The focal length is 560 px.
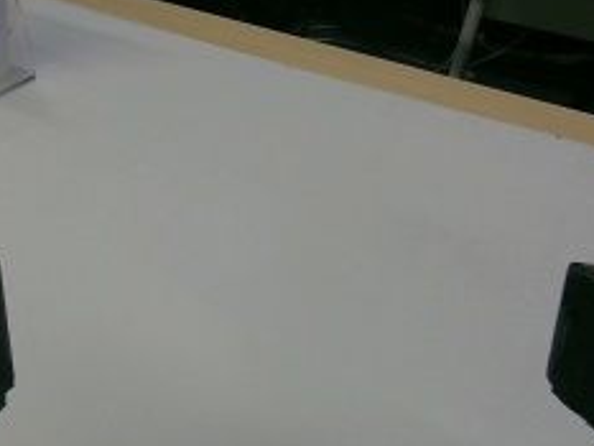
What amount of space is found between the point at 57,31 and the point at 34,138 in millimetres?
170

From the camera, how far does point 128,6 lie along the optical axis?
0.56 meters

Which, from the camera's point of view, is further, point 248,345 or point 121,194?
point 121,194

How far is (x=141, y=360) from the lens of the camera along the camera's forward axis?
0.754 feet

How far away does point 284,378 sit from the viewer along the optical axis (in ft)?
0.76

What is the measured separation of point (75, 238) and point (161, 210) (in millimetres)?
50

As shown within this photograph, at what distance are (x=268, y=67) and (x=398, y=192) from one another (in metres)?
0.17

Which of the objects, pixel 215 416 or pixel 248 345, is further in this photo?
pixel 248 345

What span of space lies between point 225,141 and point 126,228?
0.325 ft

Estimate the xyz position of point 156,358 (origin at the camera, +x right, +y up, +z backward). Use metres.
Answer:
(-0.061, -0.058, -0.232)

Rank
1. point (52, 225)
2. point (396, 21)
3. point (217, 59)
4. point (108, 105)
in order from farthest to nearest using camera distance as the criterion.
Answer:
point (396, 21) → point (217, 59) → point (108, 105) → point (52, 225)

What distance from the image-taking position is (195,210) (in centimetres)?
30.7

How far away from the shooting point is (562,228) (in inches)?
12.66

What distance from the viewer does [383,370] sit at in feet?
0.79

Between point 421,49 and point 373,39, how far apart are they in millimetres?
175

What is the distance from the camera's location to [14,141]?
0.34 m

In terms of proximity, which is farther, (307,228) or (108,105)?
(108,105)

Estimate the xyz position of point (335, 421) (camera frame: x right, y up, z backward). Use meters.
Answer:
(0.015, -0.079, -0.220)

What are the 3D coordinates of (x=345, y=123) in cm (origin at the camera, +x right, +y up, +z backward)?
(3.2, 6.7, -38.7)

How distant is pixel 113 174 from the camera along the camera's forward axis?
0.32 metres

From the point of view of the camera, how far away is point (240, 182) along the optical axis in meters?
0.33

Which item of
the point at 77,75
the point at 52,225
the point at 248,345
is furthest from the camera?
the point at 77,75
